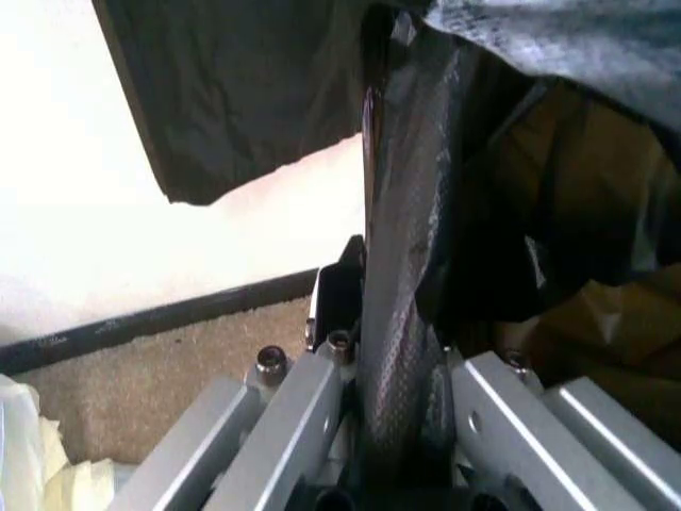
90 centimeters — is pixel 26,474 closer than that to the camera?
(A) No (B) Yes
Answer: B
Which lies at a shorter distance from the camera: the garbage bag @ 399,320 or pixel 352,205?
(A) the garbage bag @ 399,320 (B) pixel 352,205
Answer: A
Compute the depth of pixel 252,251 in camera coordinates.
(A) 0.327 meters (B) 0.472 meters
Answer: B
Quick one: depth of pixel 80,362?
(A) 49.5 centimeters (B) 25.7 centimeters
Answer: A
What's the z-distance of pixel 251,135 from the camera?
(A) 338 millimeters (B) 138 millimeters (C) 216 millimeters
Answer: C
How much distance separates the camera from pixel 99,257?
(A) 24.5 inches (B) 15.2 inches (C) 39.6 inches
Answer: B
